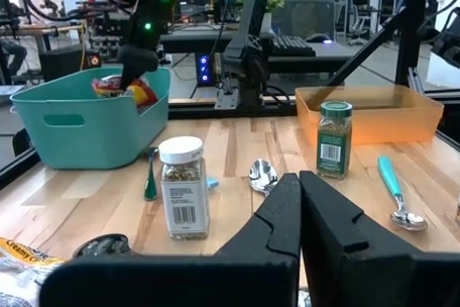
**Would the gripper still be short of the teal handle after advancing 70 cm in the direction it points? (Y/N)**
N

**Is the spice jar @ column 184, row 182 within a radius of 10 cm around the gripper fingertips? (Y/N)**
N

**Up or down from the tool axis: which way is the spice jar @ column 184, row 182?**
Down

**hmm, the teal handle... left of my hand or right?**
Right

